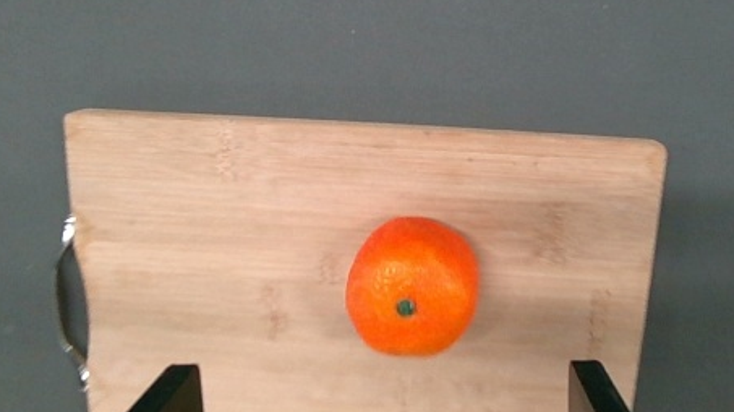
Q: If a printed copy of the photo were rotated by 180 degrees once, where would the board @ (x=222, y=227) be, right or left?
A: Right.
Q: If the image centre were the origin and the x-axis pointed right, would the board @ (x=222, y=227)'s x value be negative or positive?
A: Negative.
